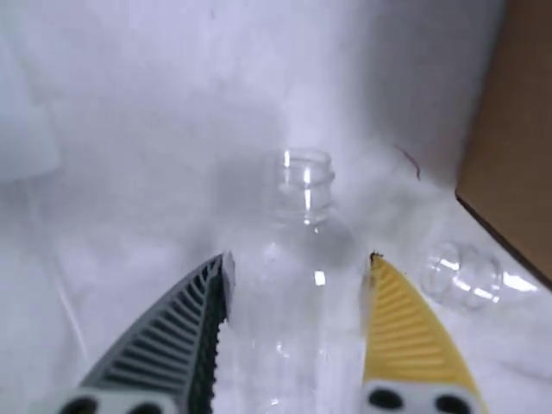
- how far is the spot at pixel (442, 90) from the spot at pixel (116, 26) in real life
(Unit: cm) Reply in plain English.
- Roughly 9.3 centimeters.
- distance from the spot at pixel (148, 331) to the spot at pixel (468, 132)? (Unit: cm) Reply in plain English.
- Just about 10.4 centimeters.
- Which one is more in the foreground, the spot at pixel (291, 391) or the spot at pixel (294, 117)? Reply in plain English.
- That's the spot at pixel (294, 117).
